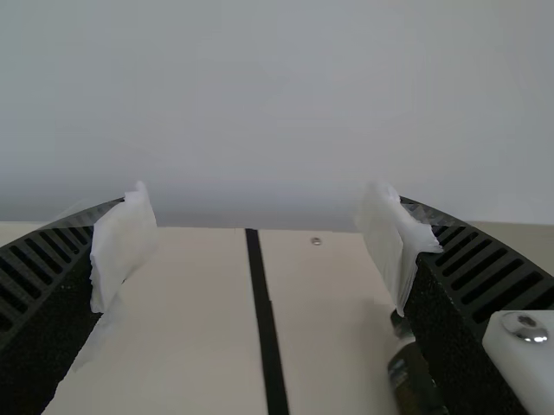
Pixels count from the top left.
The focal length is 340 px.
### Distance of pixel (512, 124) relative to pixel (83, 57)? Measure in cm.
54.4 centimeters

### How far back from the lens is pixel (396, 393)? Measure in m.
0.313 meters

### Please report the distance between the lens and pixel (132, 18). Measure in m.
0.324 meters

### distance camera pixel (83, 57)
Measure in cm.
33.8 centimeters

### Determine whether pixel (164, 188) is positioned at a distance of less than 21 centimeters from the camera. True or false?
False

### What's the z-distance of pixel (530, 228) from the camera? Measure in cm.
61.0 centimeters

